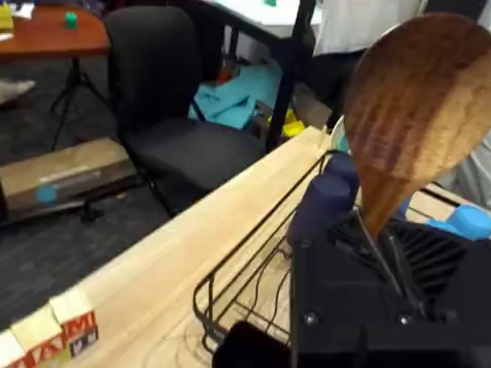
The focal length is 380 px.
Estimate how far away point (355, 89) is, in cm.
18.4
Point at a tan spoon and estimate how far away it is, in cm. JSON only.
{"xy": [424, 103], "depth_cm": 18.0}
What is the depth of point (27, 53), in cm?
113.5
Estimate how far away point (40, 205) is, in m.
1.58
